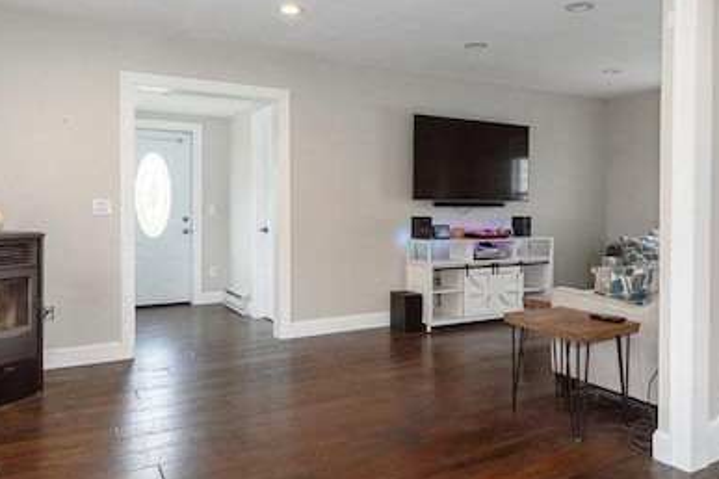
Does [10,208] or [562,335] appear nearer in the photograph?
[562,335]

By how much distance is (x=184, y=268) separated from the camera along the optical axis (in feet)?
24.0

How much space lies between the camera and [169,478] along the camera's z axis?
2.62 meters

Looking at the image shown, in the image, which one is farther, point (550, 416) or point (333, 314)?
point (333, 314)

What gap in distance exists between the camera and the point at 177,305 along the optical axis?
7.22 metres

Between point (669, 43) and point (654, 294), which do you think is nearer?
point (669, 43)

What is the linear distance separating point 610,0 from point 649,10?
368mm

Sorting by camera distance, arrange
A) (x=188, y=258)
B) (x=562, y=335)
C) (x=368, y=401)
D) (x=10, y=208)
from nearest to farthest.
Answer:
1. (x=562, y=335)
2. (x=368, y=401)
3. (x=10, y=208)
4. (x=188, y=258)

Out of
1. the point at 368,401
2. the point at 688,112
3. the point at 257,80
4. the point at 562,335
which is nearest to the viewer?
the point at 688,112

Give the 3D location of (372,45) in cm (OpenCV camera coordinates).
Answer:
(12, -160, 490)

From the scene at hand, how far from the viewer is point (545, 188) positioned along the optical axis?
6714mm

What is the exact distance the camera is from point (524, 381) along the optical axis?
12.7ft

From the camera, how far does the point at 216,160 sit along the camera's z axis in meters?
7.36

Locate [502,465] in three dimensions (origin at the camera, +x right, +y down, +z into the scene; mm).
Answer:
(642, 1003, 2641)

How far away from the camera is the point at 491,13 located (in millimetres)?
4083

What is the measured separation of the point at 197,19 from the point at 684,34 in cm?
320

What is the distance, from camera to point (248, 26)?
4450 mm

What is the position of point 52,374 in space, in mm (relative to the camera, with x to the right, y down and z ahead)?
(-2064, 911, 4259)

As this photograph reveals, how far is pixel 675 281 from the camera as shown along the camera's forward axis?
2.51 metres

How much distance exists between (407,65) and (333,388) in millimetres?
3169

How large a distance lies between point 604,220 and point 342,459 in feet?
18.2

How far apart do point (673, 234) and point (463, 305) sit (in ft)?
10.5

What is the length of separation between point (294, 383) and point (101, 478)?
1476mm
